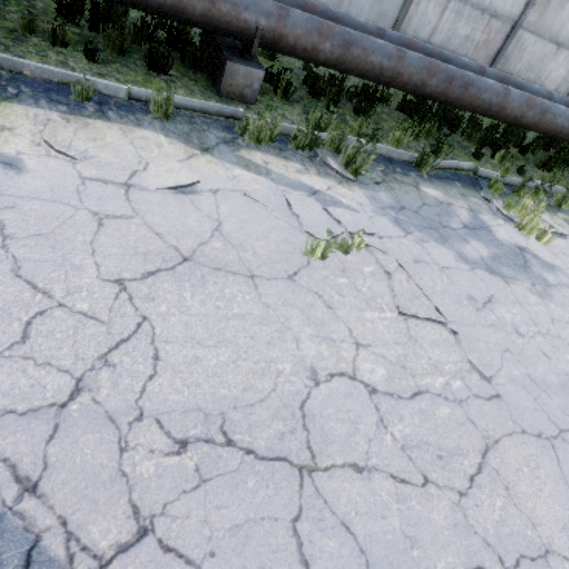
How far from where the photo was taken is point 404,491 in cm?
339

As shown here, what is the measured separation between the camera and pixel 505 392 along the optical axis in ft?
15.2

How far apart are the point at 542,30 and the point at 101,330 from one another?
12.5 m

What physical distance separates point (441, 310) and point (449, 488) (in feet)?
7.04

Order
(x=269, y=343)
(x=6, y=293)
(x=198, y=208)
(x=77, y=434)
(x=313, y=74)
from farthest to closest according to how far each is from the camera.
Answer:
(x=313, y=74) → (x=198, y=208) → (x=269, y=343) → (x=6, y=293) → (x=77, y=434)

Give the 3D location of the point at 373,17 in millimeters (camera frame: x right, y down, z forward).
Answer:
(1826, -5299, 10387)

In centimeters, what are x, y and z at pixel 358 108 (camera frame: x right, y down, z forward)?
(131, -302, 889)

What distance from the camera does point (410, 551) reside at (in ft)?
10.0

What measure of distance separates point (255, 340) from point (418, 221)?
3664 millimetres

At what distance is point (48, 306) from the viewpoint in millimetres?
3576

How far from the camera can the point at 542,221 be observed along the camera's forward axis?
8.38 meters

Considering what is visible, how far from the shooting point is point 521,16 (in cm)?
1123

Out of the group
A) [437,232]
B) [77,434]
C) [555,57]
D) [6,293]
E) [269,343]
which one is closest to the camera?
[77,434]

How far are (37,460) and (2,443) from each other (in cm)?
22

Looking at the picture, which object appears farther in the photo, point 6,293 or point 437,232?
point 437,232

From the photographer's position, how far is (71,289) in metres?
3.77

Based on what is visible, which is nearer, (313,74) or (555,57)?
(313,74)

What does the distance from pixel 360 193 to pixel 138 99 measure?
301 cm

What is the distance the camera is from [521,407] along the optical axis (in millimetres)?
4541

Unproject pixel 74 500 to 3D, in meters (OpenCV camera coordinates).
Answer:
(-1.14, 1.18, 2.64)

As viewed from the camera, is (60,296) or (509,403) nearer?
(60,296)

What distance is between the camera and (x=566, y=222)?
29.3ft

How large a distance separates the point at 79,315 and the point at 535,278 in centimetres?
589
